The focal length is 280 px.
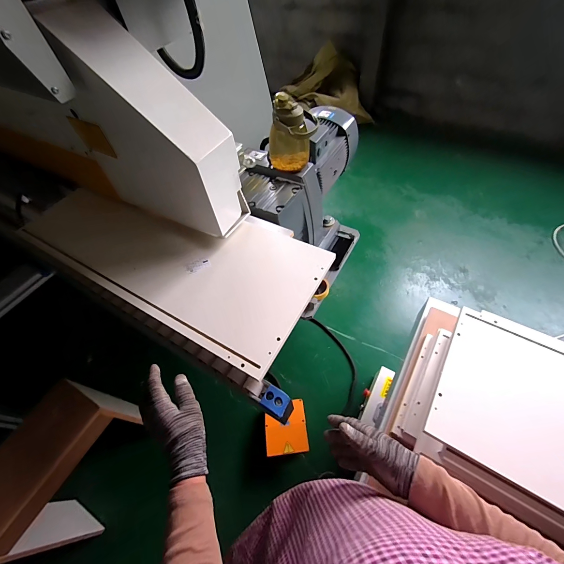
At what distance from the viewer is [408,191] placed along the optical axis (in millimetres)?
2206

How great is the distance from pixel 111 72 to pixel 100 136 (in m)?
0.176

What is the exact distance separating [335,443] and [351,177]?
2.301 metres

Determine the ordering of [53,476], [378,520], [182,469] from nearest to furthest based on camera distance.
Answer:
[378,520], [182,469], [53,476]

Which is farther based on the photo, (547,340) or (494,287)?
(494,287)

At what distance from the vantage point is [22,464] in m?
0.774

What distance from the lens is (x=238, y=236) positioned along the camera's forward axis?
0.709 meters

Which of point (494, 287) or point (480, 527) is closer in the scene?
point (480, 527)

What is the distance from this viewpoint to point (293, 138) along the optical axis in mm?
781

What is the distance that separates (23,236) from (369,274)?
1.602 meters

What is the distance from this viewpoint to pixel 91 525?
1.072 m

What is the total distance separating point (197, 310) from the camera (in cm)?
60.4

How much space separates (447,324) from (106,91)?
3.316ft

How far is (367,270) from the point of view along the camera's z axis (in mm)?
1761

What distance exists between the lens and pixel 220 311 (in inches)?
23.88

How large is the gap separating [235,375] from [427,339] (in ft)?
2.161

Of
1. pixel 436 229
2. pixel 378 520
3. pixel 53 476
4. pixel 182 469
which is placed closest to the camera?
pixel 378 520

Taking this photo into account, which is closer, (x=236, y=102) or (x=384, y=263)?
(x=236, y=102)

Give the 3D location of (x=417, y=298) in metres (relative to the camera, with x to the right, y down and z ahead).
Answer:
(0.812, 0.100, 1.679)

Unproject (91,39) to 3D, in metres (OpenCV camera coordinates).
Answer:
(-0.329, -0.418, 0.481)

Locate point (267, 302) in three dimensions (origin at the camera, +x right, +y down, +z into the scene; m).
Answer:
(-0.032, 0.045, 0.613)

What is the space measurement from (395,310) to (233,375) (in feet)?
4.434

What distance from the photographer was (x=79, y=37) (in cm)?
46.9
